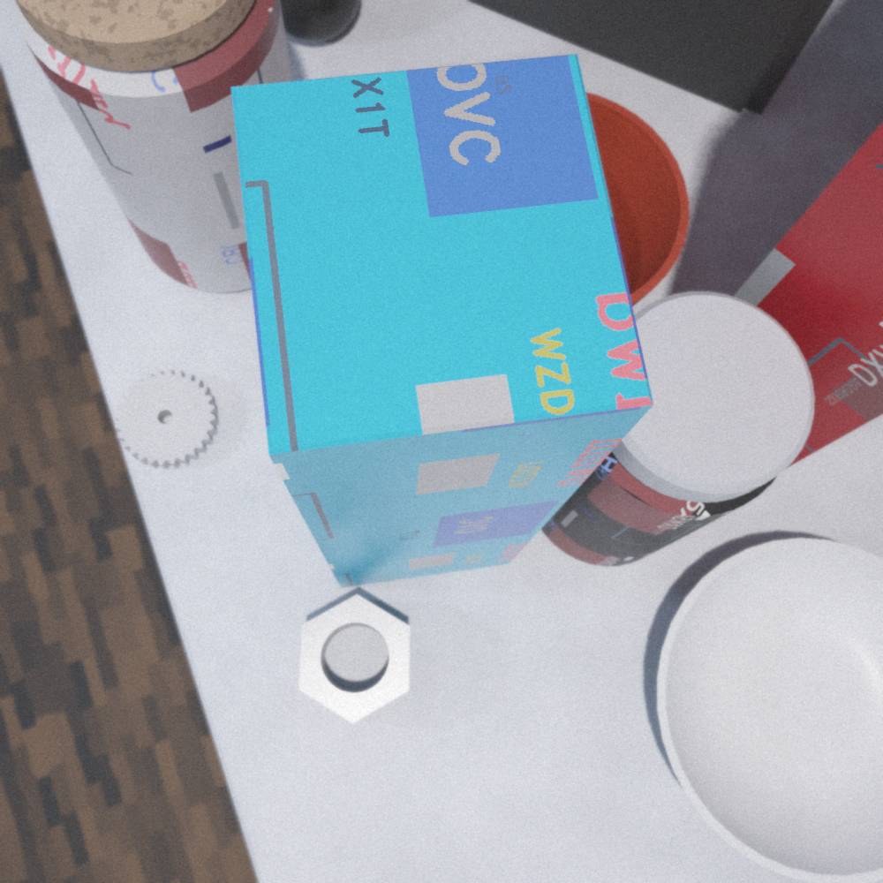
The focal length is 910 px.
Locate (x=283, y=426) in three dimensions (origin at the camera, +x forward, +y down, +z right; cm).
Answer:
(15.0, -0.3, -2.6)

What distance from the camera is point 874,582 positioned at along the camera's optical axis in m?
0.338

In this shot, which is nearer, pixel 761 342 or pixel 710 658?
pixel 761 342

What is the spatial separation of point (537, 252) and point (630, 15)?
280mm

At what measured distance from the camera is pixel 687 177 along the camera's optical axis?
404mm

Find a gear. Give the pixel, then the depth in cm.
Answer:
(159, 405), 35.6 cm

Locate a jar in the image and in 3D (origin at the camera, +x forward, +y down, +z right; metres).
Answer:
(693, 430), at (0.233, -0.003, 0.065)

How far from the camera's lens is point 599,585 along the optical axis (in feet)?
1.161

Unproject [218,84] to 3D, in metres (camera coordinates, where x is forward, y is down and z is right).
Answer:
(0.256, -0.101, -0.063)

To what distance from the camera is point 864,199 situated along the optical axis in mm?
203

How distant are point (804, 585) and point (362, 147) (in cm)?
26.1

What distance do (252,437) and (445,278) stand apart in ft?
0.720

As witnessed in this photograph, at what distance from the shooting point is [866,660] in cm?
34.6

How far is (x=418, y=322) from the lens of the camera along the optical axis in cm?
15.6

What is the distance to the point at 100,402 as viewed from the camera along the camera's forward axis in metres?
1.181

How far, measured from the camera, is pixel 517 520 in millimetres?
254

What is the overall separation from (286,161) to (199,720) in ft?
3.382

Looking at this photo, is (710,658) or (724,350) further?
(710,658)
